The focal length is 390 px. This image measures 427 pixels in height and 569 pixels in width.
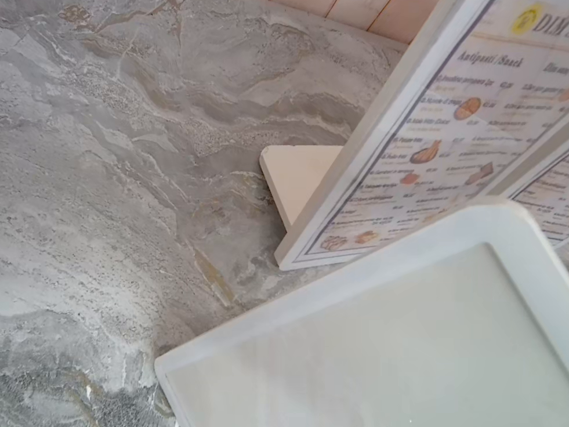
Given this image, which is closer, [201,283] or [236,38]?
[201,283]

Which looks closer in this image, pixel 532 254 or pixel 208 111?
pixel 532 254

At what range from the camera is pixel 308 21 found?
1.468ft

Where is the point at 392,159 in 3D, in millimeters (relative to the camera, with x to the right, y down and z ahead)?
(63, -30, 254)

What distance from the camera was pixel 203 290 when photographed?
0.928ft

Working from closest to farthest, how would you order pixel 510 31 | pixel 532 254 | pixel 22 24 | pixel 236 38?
pixel 532 254 → pixel 510 31 → pixel 22 24 → pixel 236 38

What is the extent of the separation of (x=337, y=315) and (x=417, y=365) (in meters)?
0.030

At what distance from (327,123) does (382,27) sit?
0.195 m

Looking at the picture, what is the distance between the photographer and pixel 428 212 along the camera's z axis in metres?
0.337

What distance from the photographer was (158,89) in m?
0.323

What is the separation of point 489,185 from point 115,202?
29.1 centimetres

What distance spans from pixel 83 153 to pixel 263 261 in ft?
0.523

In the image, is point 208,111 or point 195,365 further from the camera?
point 208,111

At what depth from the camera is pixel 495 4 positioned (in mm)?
190

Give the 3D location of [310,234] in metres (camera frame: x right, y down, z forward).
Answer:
(0.016, 0.015, 0.290)

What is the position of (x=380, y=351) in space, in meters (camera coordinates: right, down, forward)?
(0.032, 0.046, 0.145)

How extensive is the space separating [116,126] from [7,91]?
7.9 centimetres

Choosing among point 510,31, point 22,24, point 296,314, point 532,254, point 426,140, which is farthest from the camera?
point 22,24

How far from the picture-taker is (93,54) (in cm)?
30.4

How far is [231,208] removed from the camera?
0.319 metres

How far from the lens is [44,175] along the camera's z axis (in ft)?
0.828

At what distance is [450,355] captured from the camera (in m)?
0.131

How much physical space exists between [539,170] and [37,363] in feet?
1.358
